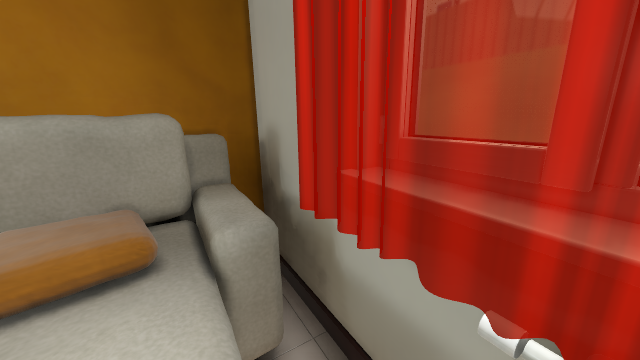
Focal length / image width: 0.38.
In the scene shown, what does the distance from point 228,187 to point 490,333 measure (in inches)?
43.00

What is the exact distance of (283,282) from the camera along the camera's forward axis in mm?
1406

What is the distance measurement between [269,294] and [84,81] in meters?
1.18

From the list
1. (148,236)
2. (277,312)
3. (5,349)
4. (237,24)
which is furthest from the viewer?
(237,24)

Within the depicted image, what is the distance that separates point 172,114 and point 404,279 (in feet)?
4.20

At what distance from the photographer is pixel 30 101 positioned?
3.362ft

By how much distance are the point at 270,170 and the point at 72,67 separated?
934mm

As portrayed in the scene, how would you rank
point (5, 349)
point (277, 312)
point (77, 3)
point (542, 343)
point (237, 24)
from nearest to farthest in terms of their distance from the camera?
point (542, 343)
point (5, 349)
point (277, 312)
point (77, 3)
point (237, 24)

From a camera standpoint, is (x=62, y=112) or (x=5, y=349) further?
(x=62, y=112)

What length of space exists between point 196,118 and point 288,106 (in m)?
0.56

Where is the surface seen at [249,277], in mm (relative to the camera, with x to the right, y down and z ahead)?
(-218, 302, 794)

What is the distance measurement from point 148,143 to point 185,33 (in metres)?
0.63

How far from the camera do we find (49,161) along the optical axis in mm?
850

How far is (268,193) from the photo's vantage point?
1523 millimetres

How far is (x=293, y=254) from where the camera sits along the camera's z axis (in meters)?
1.32

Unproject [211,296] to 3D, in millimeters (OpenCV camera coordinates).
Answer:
(-278, 299, 658)

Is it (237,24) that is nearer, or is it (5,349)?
(5,349)

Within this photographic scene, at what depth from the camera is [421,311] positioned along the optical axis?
635 mm

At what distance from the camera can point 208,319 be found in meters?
0.57

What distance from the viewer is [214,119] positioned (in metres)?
1.39

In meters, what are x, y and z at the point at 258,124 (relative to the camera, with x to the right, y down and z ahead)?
(-0.359, -0.324, 1.499)

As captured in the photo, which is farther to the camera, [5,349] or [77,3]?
[77,3]

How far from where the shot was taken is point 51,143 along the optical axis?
845 millimetres
